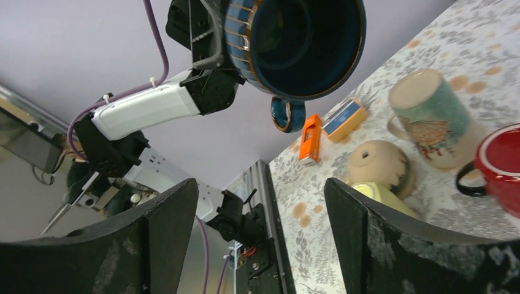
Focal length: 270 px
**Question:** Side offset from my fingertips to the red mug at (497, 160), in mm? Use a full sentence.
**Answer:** The lateral move that lines the hand up with the red mug at (497, 160) is 260 mm right.

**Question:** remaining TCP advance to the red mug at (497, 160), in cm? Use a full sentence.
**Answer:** The remaining forward travel before the fingers are even with the red mug at (497, 160) is 9.5 cm.

